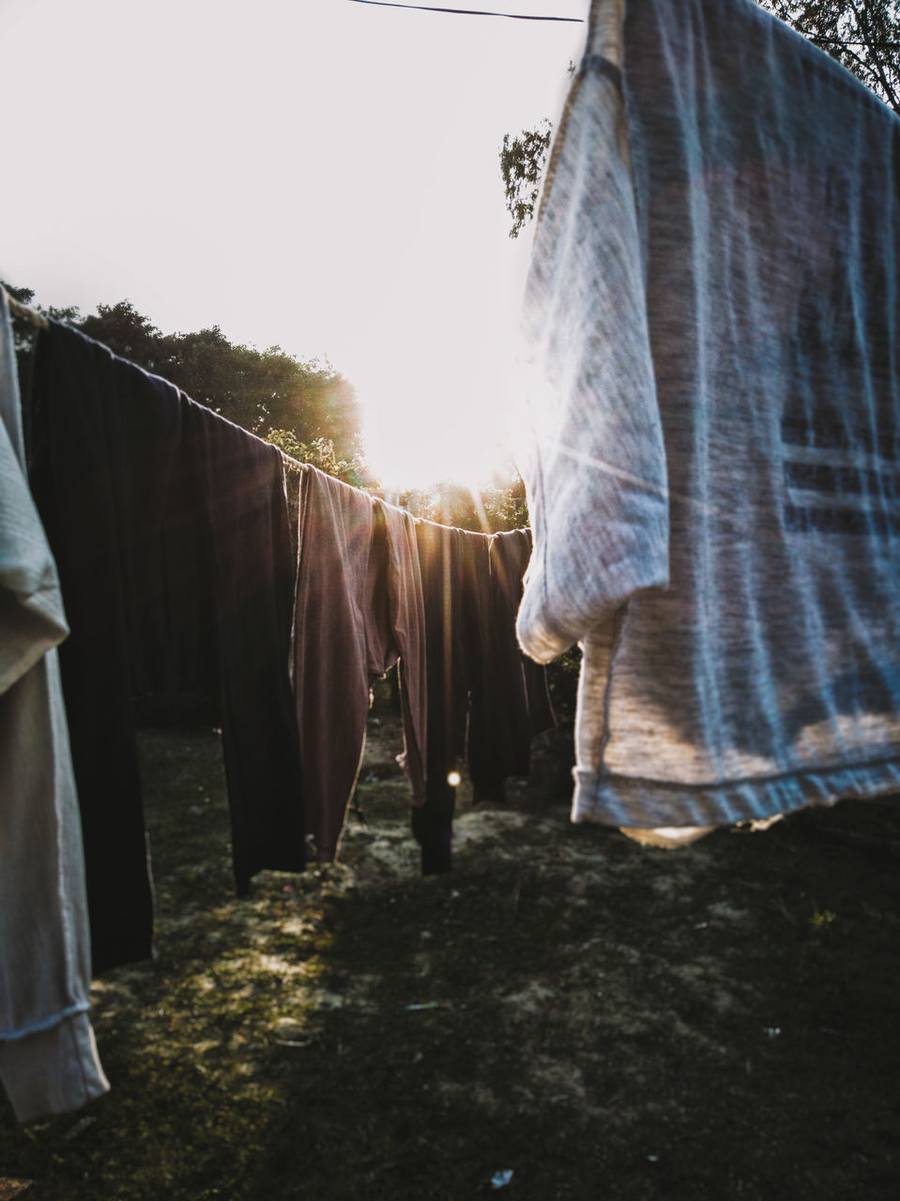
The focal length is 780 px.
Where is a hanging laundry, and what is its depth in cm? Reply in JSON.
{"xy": [166, 610], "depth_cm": 129.1}
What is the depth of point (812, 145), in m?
0.992
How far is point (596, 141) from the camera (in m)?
0.910
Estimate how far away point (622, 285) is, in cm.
89.3
